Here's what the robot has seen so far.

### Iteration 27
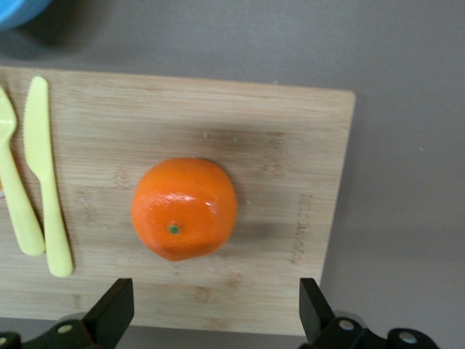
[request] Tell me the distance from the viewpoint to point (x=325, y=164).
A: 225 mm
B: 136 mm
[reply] A

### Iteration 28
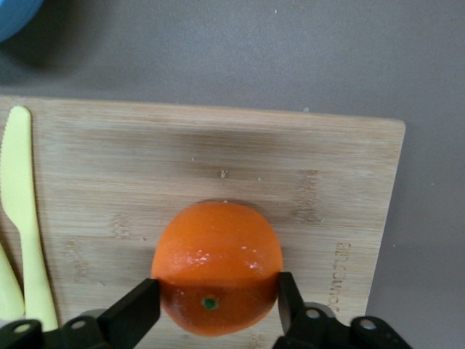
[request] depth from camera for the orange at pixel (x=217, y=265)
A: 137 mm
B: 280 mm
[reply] A
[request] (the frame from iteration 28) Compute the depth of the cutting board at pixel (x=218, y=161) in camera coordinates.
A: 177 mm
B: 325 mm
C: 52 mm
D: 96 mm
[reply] A

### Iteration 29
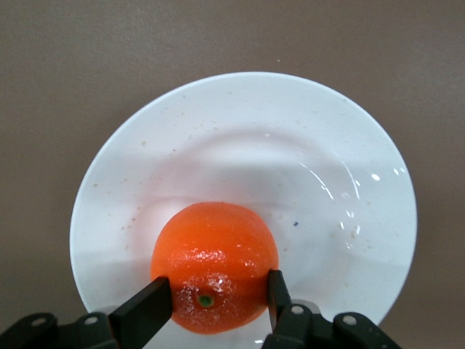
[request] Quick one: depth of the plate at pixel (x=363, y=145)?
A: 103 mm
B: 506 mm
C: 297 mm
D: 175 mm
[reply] D

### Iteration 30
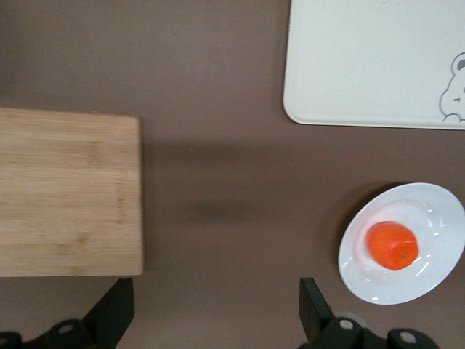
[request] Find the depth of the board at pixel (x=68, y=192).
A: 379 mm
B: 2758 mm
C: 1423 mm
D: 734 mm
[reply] A
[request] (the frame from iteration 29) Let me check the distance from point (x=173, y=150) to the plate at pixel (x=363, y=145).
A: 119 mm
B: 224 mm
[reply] A
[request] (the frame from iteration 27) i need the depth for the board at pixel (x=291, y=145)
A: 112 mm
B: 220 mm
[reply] B
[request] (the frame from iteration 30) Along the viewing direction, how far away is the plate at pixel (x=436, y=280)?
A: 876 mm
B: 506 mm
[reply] B
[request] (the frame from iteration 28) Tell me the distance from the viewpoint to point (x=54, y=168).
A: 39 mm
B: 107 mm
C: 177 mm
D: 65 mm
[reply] C
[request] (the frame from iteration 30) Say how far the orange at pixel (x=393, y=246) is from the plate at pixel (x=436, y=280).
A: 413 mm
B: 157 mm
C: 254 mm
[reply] B
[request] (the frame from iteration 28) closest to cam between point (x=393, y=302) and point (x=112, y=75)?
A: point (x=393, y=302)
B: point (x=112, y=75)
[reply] B
